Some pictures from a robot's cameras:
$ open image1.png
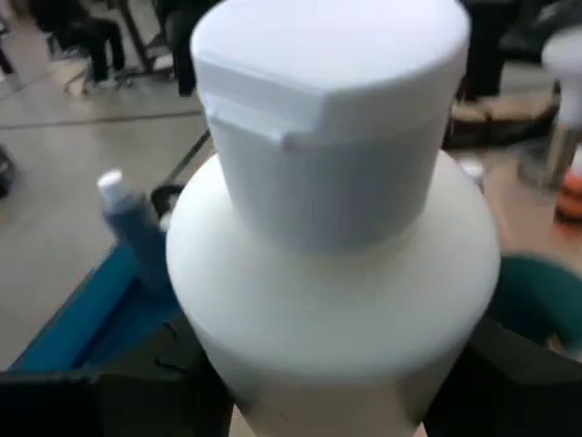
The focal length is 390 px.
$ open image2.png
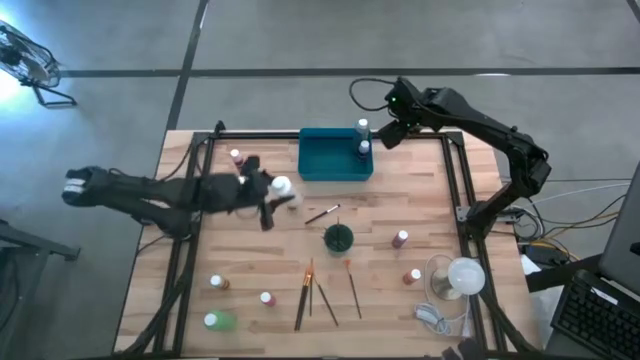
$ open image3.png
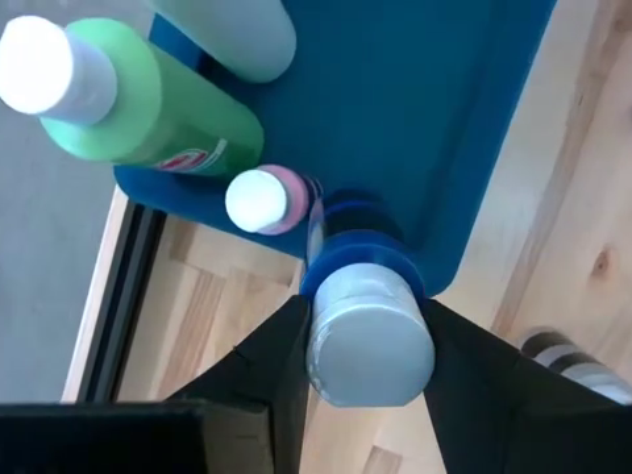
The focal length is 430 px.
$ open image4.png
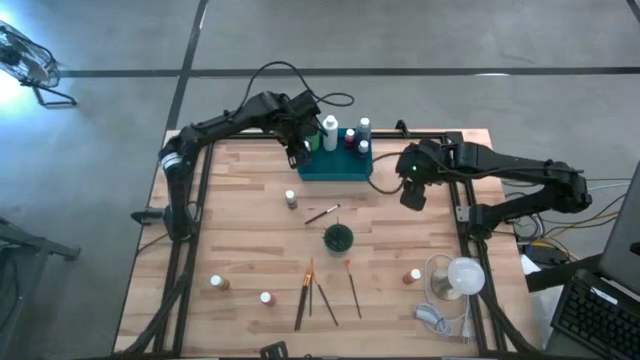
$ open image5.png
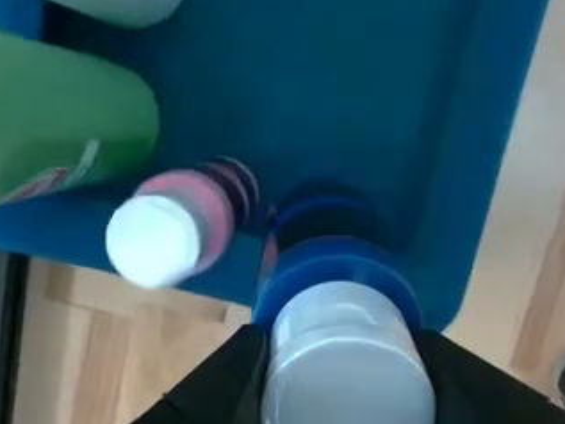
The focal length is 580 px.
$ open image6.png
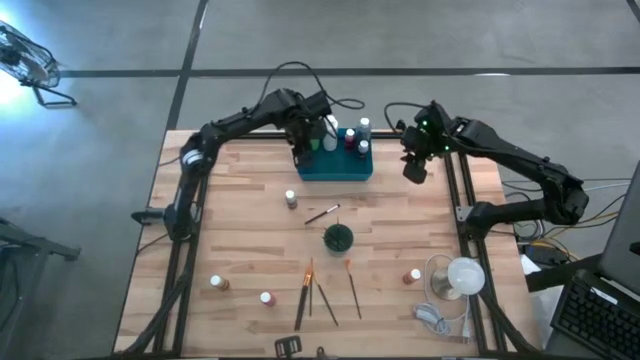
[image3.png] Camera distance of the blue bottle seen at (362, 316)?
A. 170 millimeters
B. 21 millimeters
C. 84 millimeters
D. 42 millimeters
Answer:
C
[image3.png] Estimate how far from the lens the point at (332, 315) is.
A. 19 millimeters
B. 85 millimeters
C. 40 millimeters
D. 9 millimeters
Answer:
B
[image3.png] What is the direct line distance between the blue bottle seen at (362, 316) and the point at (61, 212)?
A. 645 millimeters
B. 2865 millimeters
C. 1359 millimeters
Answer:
C
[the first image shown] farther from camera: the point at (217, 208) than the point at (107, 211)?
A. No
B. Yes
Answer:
A
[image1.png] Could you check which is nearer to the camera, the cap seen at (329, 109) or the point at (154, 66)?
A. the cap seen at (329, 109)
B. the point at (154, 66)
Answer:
A
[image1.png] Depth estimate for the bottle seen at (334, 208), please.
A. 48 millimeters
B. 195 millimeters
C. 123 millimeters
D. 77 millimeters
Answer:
A
